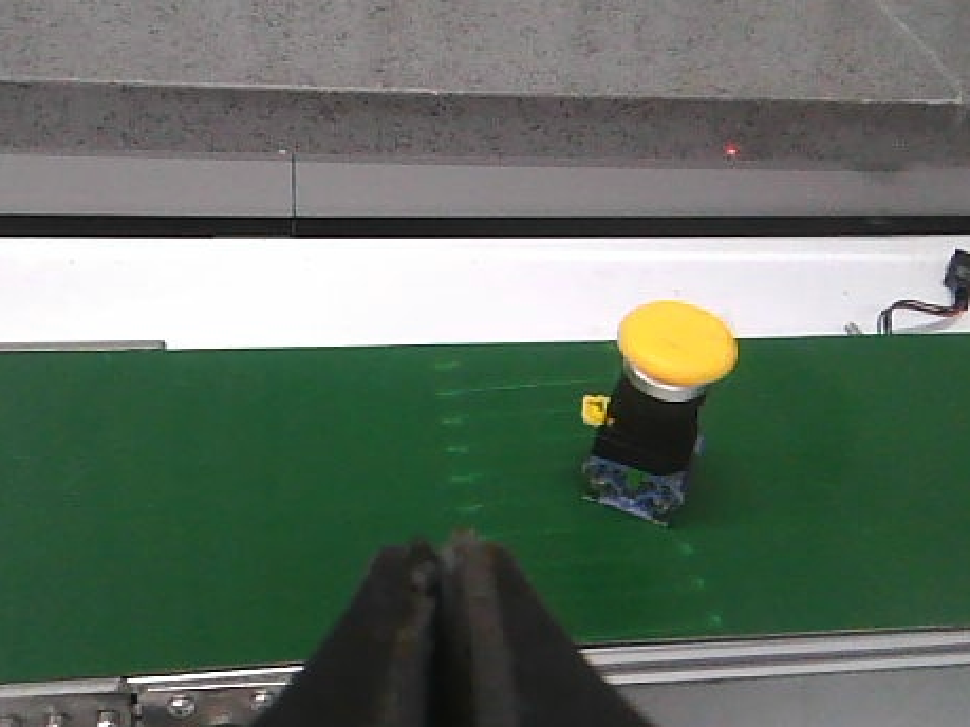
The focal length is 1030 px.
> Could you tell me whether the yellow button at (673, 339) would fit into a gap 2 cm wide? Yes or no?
No
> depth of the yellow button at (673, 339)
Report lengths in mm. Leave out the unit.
340
